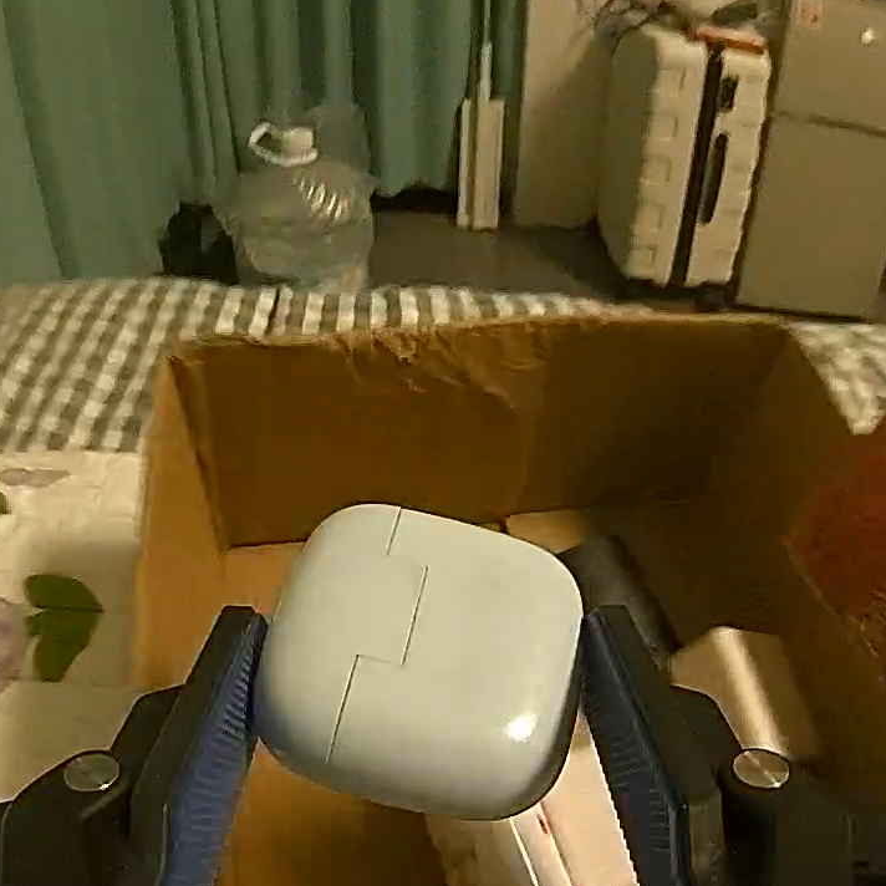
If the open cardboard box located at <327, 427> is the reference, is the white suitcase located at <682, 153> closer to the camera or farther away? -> farther
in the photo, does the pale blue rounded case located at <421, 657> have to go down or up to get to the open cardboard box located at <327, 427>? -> up
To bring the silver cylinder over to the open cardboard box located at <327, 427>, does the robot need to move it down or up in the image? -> up
